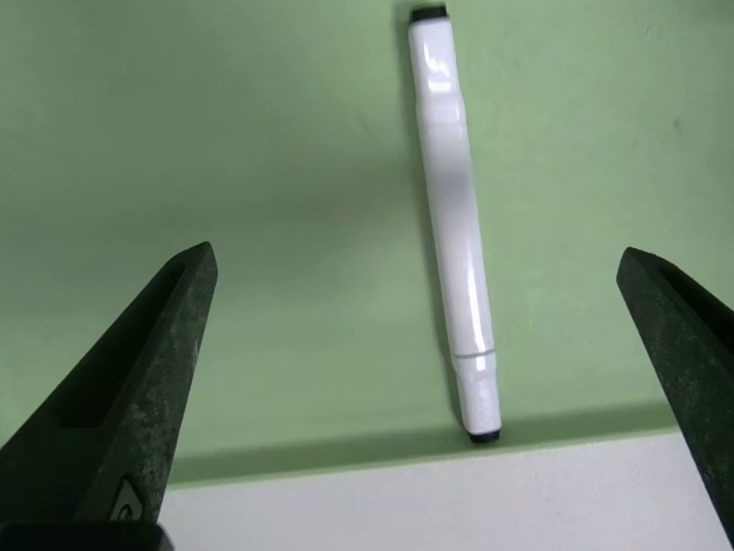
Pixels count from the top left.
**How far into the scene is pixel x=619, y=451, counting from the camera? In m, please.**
The camera is separated from pixel x=619, y=451 by 0.222 metres.

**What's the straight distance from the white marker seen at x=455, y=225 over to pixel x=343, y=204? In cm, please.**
The distance separating the white marker seen at x=455, y=225 and pixel x=343, y=204 is roughly 4.0 centimetres.

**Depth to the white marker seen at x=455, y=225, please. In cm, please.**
Measured from the camera, the white marker seen at x=455, y=225 is 18.2 centimetres away.

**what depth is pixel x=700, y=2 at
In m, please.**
The depth of pixel x=700, y=2 is 0.184 metres.

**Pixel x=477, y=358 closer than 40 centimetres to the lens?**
yep

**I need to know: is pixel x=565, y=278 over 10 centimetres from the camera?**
yep

